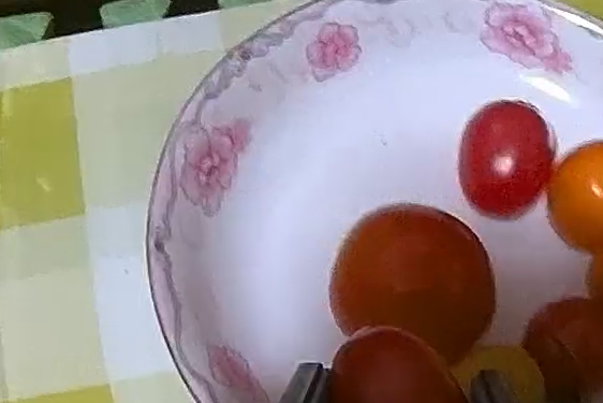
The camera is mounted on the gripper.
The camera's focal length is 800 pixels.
To reach the small red tomato seen at x=509, y=143, the plate seen at x=336, y=114 would have to move horizontally in the image, toward the right.
From the small red tomato seen at x=509, y=143, the spot where the large red tomato seen at x=408, y=270 is lies, in the camera's frame, 30 mm left, 35 mm down and 38 mm back.
The answer for where the large red tomato seen at x=408, y=270 is vertically in the image relative to the plate seen at x=336, y=114 is down.
